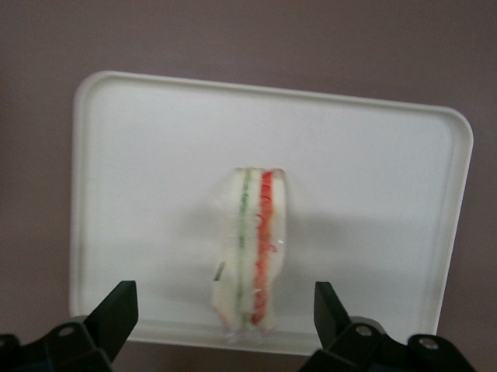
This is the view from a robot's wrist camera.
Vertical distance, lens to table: 0.300 m
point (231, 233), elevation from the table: 0.025 m
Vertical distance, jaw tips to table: 0.145 m
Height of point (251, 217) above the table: 0.024 m
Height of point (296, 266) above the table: 0.000 m
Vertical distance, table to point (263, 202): 0.019 m
